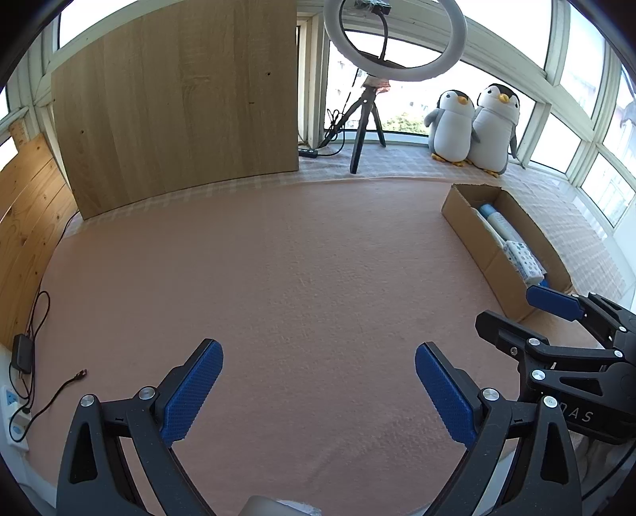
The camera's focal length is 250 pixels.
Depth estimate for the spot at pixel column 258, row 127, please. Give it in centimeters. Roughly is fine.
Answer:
Approximately 39 centimeters
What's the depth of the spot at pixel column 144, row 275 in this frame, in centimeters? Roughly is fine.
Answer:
Approximately 30 centimeters
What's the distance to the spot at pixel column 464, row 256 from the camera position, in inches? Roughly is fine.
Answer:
Approximately 14 inches
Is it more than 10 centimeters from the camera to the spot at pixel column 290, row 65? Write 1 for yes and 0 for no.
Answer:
1
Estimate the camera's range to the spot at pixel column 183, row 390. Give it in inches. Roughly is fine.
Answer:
Approximately 3 inches
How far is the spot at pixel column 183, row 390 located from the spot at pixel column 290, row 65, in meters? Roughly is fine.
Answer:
Approximately 0.48 meters
